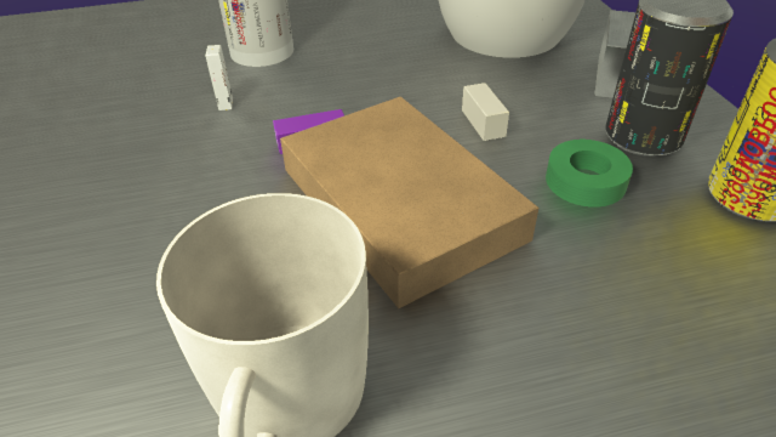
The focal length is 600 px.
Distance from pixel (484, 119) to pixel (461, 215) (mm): 141 millimetres
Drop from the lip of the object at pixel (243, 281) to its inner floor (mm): 104 millimetres
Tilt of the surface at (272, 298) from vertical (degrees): 5 deg
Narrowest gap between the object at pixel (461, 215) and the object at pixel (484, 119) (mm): 49 millimetres
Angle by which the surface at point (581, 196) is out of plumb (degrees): 0 deg
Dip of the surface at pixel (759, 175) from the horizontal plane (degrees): 90 deg
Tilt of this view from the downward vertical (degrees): 48 deg
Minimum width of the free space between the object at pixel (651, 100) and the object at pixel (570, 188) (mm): 25 millimetres
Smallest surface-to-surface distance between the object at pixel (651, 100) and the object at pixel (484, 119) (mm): 88 millimetres
